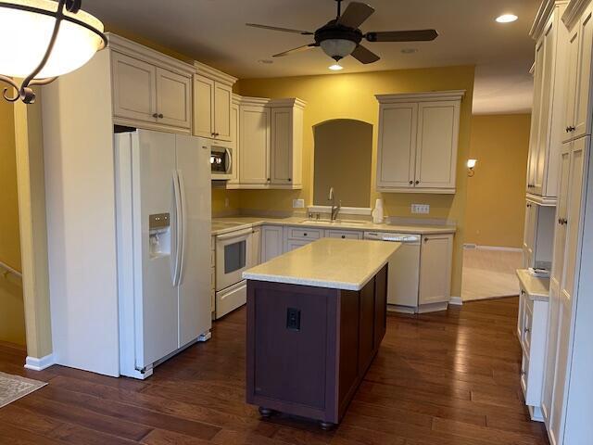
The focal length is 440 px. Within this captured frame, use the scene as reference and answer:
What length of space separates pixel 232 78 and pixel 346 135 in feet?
5.26

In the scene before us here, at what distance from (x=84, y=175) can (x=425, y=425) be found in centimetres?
284

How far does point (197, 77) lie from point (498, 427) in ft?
12.3

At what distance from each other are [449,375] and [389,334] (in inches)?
36.0

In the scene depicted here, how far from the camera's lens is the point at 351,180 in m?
5.55

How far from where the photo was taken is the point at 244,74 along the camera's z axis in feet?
18.4

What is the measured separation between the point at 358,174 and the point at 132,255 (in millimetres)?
3219

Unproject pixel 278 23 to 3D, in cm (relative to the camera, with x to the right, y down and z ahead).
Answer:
(-15, -169, 372)

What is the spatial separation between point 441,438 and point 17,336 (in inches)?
142

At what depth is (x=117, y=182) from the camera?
3.08 meters

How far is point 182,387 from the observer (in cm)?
311

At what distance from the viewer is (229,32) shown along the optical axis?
3.96 meters

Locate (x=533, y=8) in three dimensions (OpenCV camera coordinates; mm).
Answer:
(1784, -1610, 3293)

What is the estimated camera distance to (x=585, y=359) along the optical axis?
2.08 meters

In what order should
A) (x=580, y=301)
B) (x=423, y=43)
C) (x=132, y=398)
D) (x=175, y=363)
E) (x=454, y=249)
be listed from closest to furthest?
(x=580, y=301), (x=132, y=398), (x=175, y=363), (x=423, y=43), (x=454, y=249)

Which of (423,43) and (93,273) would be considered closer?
(93,273)

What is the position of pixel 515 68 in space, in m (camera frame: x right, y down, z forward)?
(2.55, -1.79, 5.08)

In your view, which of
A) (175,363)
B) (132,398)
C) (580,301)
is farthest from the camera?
(175,363)

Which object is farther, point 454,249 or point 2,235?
point 454,249

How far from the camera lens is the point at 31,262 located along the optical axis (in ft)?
10.7

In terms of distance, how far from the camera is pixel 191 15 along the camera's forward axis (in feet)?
11.6

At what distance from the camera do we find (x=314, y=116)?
5.56 metres

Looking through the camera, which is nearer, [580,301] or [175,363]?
[580,301]
